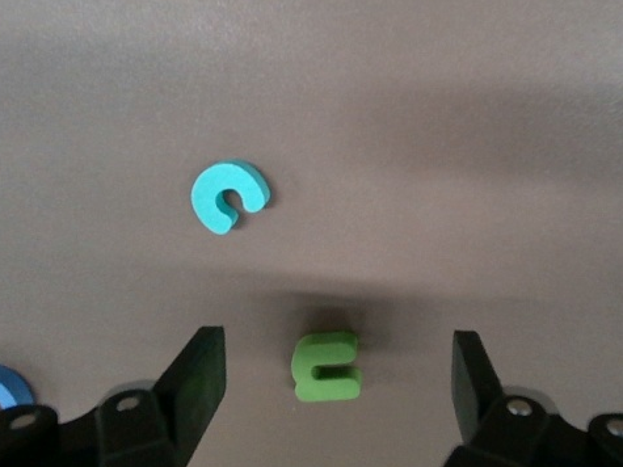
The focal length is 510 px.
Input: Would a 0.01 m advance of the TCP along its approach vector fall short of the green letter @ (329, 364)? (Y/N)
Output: Y.
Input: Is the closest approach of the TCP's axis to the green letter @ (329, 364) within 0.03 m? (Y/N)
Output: Y.
